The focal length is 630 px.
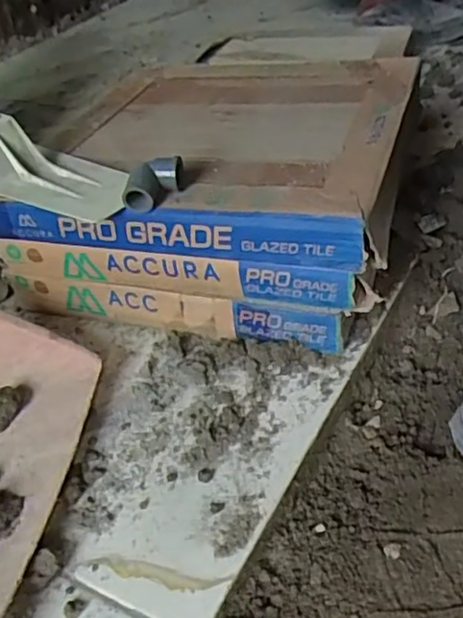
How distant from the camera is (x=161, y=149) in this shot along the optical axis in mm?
739

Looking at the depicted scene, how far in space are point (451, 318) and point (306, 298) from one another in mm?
200

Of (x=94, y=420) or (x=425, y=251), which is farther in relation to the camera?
(x=425, y=251)

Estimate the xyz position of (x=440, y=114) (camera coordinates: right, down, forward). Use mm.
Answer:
(352, -326, 1071)

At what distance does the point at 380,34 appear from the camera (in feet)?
4.089

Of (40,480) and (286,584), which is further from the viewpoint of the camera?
(40,480)

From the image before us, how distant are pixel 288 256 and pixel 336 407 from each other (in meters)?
0.152

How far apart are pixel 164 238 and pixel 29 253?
0.603 feet

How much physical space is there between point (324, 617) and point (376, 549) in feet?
0.239

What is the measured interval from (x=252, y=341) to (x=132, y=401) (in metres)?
0.137

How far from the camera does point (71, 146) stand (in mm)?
770

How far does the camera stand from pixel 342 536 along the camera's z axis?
51.6 centimetres

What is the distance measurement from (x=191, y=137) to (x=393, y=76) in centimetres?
26.4

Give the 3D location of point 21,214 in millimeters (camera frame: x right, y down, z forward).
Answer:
(-217, -97, 662)

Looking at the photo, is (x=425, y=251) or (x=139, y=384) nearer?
(x=139, y=384)

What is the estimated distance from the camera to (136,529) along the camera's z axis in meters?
0.509

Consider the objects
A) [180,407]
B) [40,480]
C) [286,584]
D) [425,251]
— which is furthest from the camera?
[425,251]

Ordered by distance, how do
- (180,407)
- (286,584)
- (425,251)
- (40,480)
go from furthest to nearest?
(425,251) > (180,407) > (40,480) > (286,584)

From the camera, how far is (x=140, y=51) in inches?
63.47

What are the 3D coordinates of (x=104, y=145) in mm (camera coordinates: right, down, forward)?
(-148, -190, 749)

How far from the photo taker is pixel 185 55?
1.646 meters

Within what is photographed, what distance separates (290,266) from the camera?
0.587 meters

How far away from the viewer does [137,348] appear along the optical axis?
692 mm
